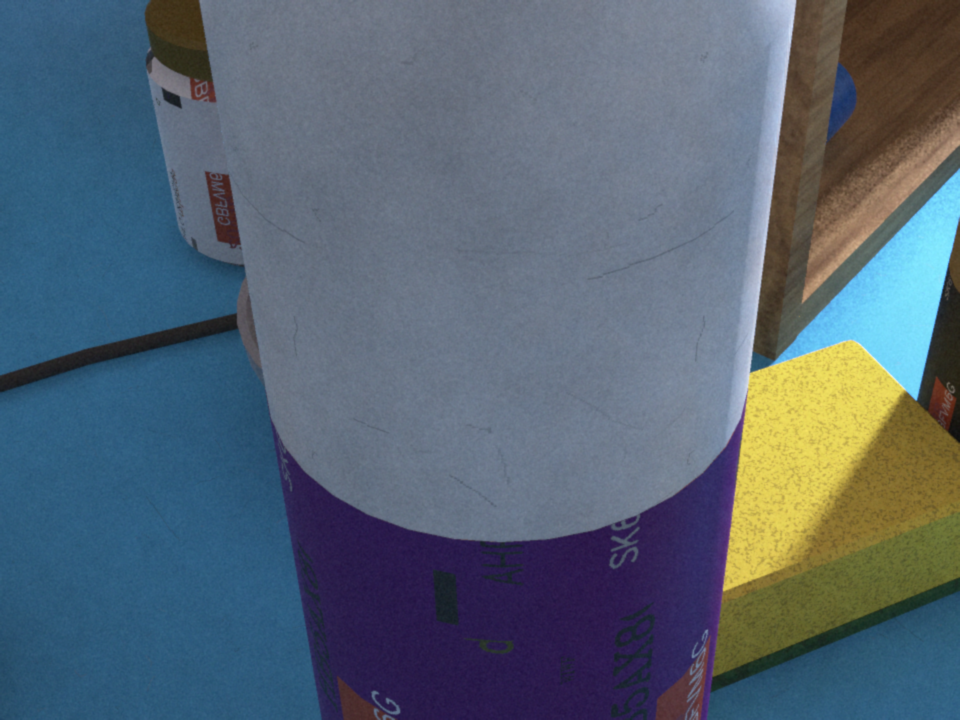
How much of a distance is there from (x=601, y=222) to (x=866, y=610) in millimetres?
244

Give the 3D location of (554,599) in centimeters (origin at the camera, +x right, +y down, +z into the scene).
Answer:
(1.3, 4.0, 24.4)

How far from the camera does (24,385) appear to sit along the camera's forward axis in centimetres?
50.0

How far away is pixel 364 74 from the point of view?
7.27 inches

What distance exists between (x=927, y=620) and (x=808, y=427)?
0.211 ft

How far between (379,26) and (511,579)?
0.099 meters

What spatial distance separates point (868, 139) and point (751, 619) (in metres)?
0.261

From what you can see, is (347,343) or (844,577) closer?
(347,343)

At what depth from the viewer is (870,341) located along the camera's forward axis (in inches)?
19.86

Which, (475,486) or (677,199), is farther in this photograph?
(475,486)

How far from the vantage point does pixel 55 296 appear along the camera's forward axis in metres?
0.537

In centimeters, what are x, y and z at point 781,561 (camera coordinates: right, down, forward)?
(7.8, 5.2, 37.8)

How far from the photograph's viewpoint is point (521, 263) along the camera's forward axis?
0.646ft

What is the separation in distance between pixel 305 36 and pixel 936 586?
293 mm

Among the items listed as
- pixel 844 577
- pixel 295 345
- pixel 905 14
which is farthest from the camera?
pixel 905 14

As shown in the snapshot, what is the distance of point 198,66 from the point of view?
488 millimetres

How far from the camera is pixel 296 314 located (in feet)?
0.722

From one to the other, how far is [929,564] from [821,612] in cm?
3.5

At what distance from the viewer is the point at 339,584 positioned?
10.22 inches

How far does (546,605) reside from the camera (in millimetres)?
245

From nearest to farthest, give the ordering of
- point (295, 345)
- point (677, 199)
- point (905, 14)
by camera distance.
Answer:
point (677, 199)
point (295, 345)
point (905, 14)

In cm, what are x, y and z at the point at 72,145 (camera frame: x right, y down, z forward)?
(-17.3, -9.1, 61.5)

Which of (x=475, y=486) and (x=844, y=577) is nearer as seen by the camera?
(x=475, y=486)
